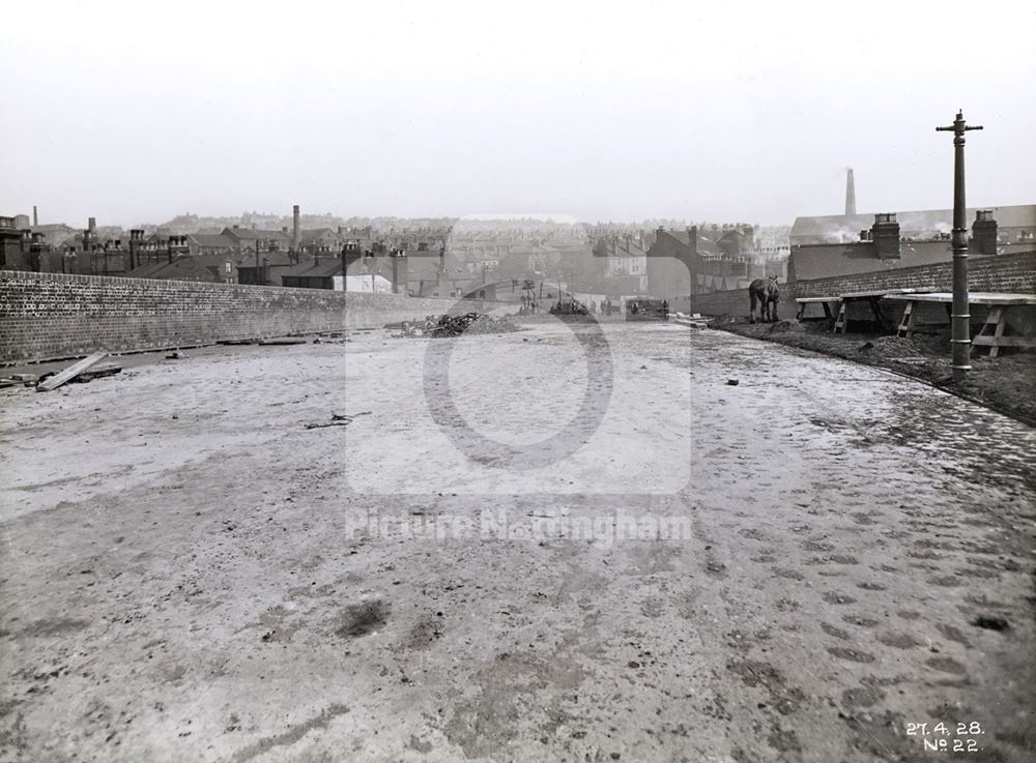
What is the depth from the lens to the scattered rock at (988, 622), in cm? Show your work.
Edge pixels: (973, 621), (1009, 626)
True size parallel to the image plane: about 15.7 cm
Size in the image = sqrt((1009 - 973)^2 + (626 - 621)^2) = 36 px
Focal length: about 570 px
Distance = focal length * true size / size in the image = 570 * 15.7 / 36 = 248.6 cm
